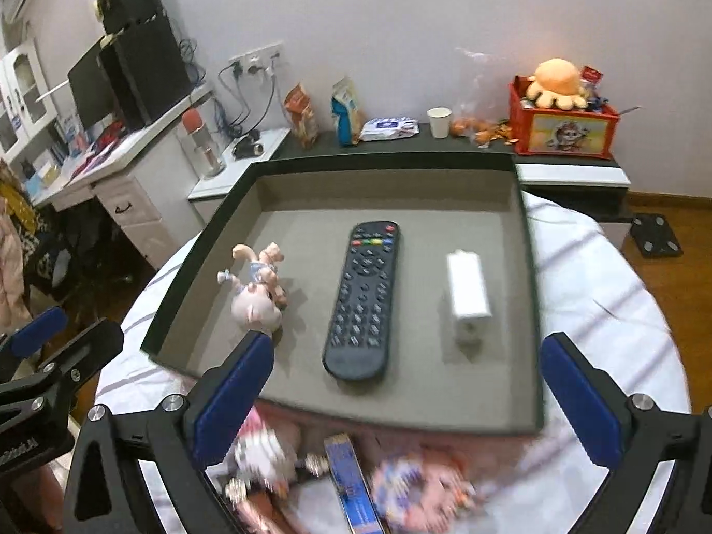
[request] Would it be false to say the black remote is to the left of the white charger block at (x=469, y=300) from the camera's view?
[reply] No
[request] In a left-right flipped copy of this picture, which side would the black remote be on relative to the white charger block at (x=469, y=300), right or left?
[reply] Right
